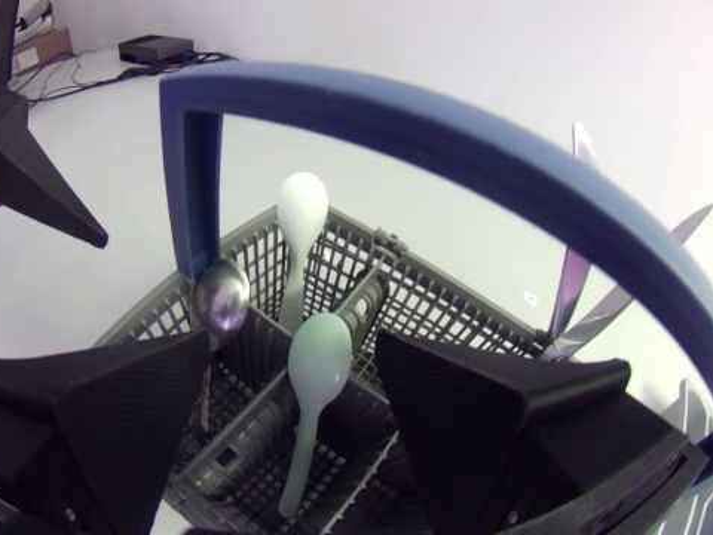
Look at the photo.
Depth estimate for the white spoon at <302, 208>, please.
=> 6.6 in
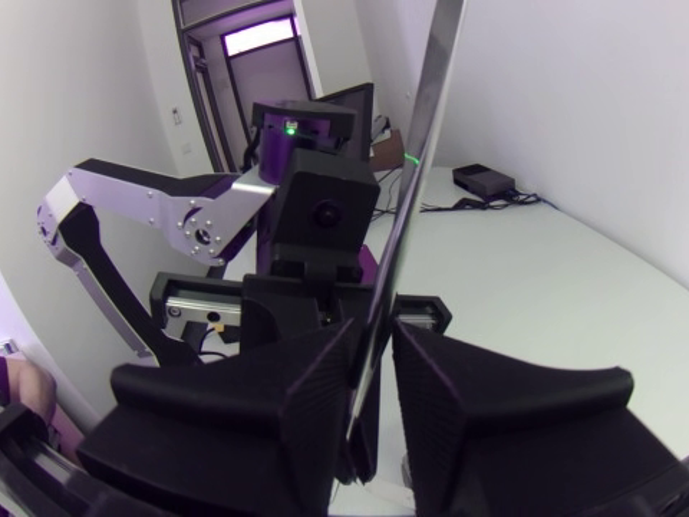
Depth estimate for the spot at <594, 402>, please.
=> 1.4 in
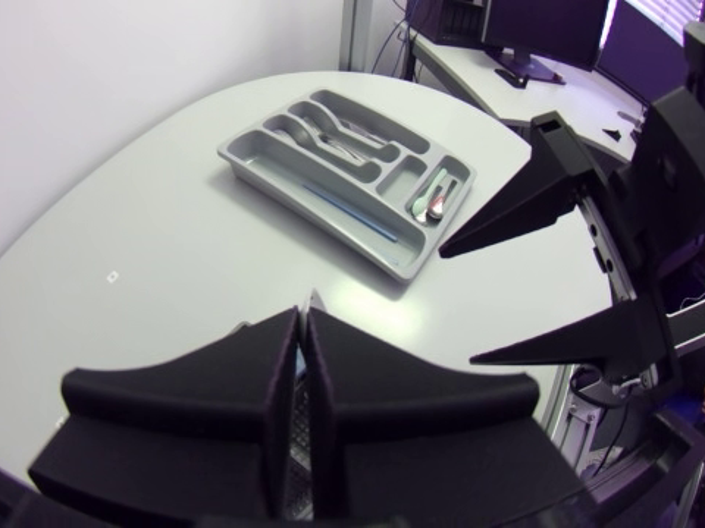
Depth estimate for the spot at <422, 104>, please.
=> 28.5 in
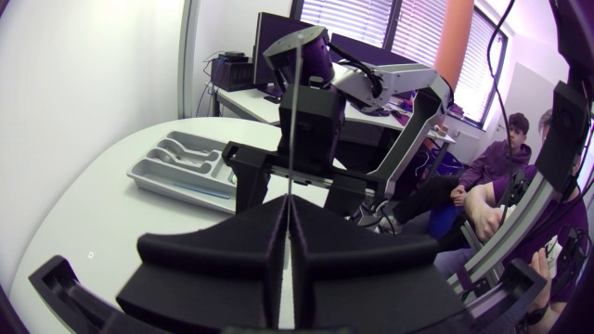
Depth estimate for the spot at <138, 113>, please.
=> 32.7 in
